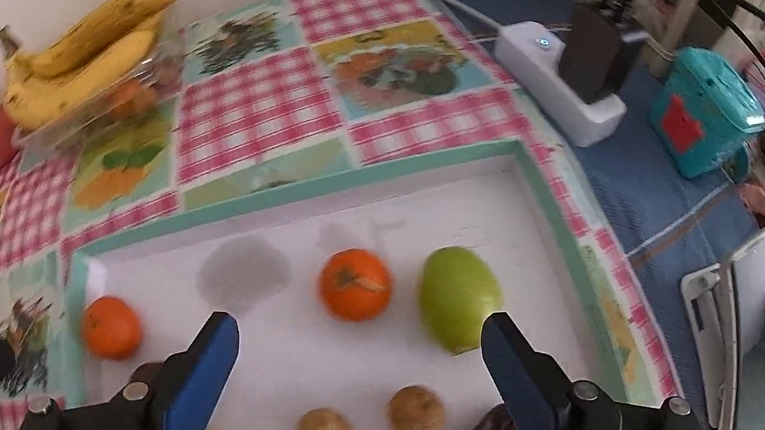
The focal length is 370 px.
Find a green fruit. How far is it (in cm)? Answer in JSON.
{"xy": [459, 293], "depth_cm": 15.1}
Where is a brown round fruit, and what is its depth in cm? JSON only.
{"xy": [416, 413], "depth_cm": 14.2}
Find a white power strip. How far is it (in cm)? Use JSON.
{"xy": [529, 49], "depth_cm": 23.9}
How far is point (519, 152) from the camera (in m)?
0.196
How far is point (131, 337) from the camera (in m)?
0.171
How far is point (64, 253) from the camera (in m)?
0.220
